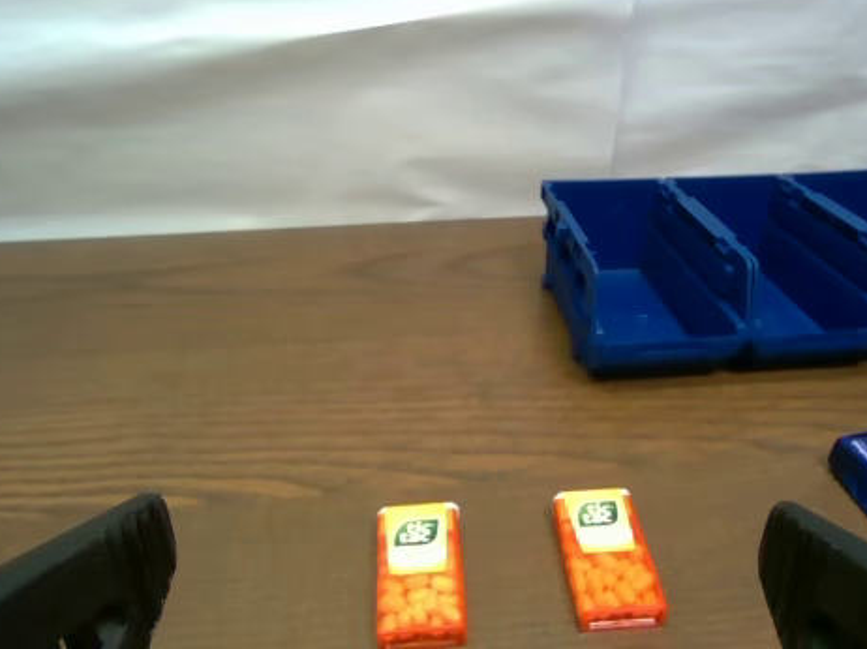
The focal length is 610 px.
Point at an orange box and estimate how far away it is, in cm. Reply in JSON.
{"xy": [620, 595], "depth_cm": 25.5}
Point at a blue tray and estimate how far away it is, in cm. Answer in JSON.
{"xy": [807, 265], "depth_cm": 45.1}
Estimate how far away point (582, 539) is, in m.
0.28
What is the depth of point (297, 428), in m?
0.36
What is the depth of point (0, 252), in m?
0.57
